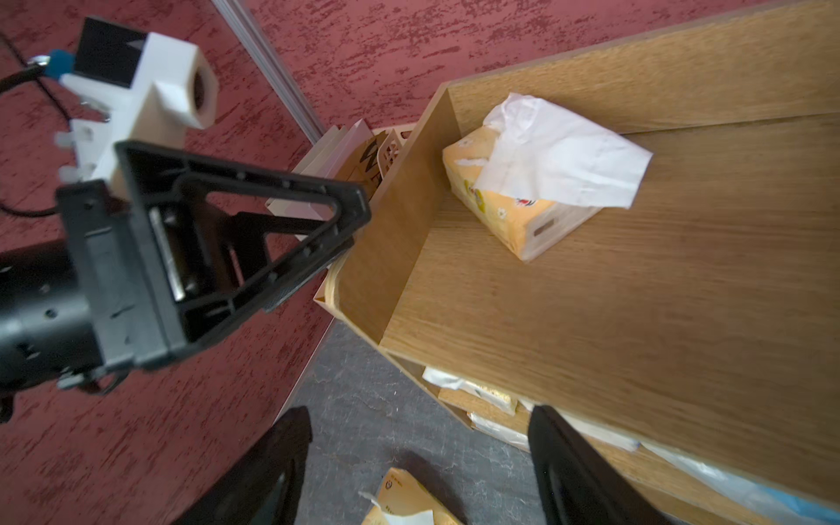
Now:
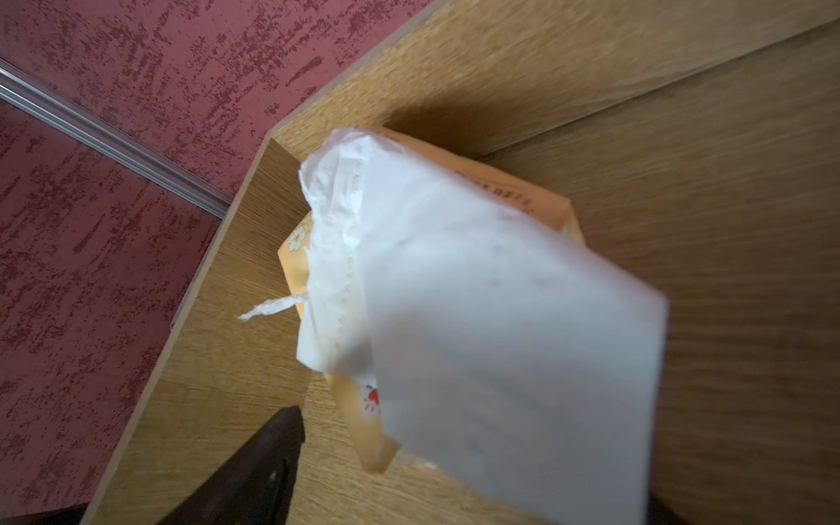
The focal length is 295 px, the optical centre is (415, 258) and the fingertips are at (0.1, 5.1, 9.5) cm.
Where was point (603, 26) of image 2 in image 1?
[656, 88]
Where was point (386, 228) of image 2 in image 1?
[550, 134]
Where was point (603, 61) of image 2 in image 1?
[650, 106]
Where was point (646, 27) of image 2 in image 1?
[674, 96]
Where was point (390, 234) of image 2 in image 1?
[553, 136]
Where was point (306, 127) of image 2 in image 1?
[473, 88]
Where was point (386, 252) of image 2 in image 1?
[550, 142]
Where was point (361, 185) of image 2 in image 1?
[532, 118]
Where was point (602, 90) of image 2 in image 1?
[645, 121]
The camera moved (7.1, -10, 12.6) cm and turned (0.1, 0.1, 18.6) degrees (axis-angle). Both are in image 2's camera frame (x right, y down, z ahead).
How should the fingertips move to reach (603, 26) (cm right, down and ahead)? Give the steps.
Same point in image 1: (656, 88)
Lens distortion: small, but non-square pixels can throw off triangulation
Depth by eye ≈ 11.3 cm
Right of the camera ≈ 7.3 cm
Down from the camera ≈ -8.3 cm
Offset = (right, down, depth) − fingertips = (7.3, -8.3, 11.3) − (0.1, 5.1, 9.5) = (7.2, -13.4, 1.8) cm
Between the fingers? no
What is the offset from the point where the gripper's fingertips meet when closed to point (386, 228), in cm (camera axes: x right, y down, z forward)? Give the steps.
Same point in image 1: (550, 134)
Lens distortion: small, but non-square pixels can throw off triangulation
Depth by eye ≈ 8.5 cm
Right of the camera = (x − centre x) × depth / focal length = (386 − 415) × 8.5 / 295 = -0.8 cm
Down from the camera = (y − centre y) × depth / focal length = (228 − 258) × 8.5 / 295 = -0.9 cm
Offset = (right, down, depth) − fingertips = (-0.8, -0.9, 8.5) − (0.1, 5.1, 9.5) = (-0.9, -6.0, -1.0) cm
Between the fingers? no
